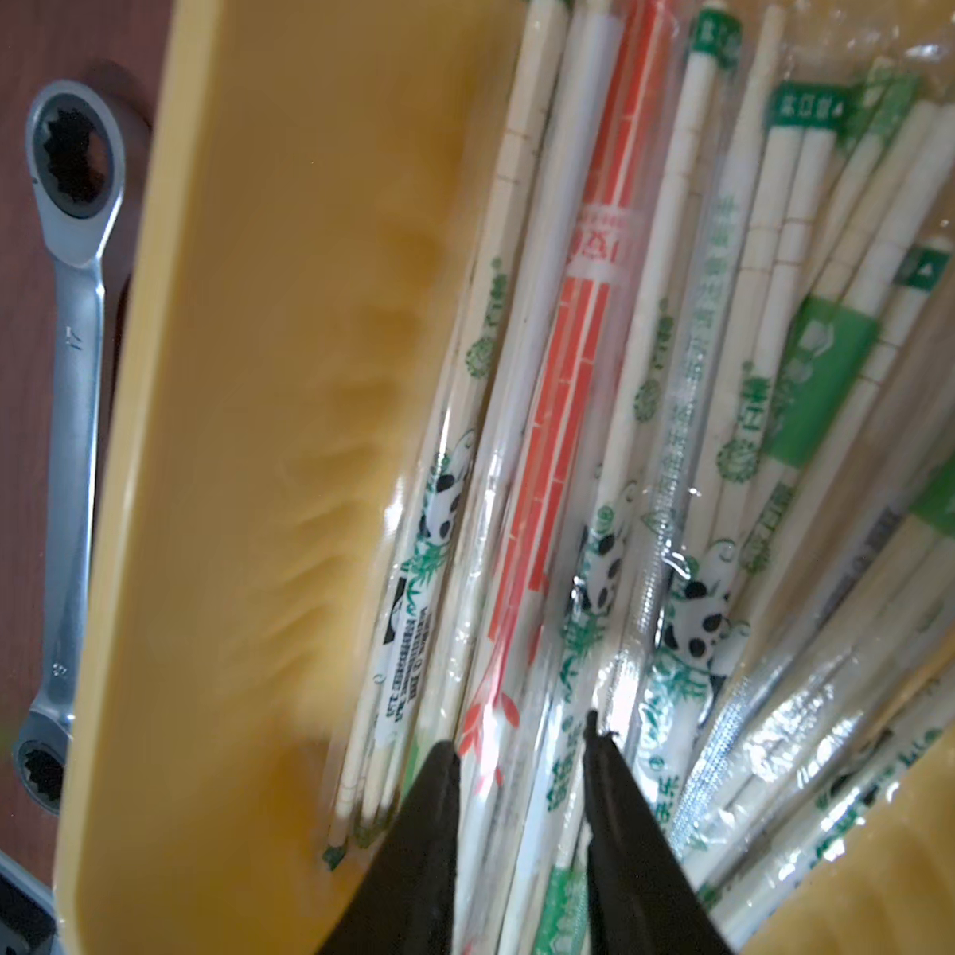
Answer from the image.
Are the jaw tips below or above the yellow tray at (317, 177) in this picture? Below
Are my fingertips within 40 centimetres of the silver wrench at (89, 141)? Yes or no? Yes
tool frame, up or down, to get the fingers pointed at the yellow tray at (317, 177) Up
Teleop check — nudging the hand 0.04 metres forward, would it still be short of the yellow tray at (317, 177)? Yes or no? No
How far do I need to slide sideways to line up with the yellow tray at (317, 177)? Left: 3.3 centimetres
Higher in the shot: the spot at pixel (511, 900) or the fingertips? The fingertips
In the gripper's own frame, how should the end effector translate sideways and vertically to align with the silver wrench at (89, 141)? Left: 11.0 centimetres, up: 9.7 centimetres
